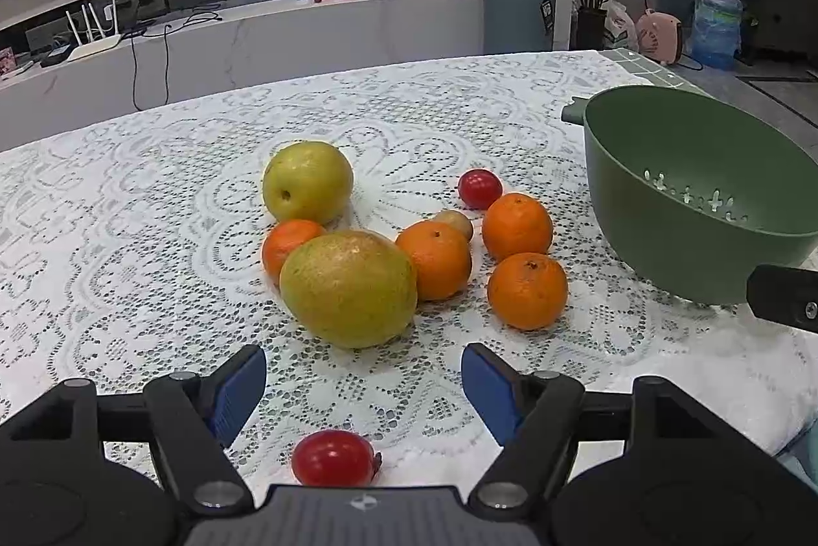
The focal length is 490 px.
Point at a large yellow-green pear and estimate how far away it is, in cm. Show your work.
Pixel: (351, 286)
Edge pixels: (280, 289), (416, 289)
Apparent span = 416 - 280 = 136 px
Real span: about 6.6 cm
Distance from the camera = focal length * real span / apparent span = 490 * 6.6 / 136 = 23.8 cm
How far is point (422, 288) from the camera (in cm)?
26.5
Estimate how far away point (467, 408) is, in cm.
22.1
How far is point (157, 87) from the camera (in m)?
1.466
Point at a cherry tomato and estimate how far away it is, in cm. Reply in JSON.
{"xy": [333, 456], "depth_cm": 18.1}
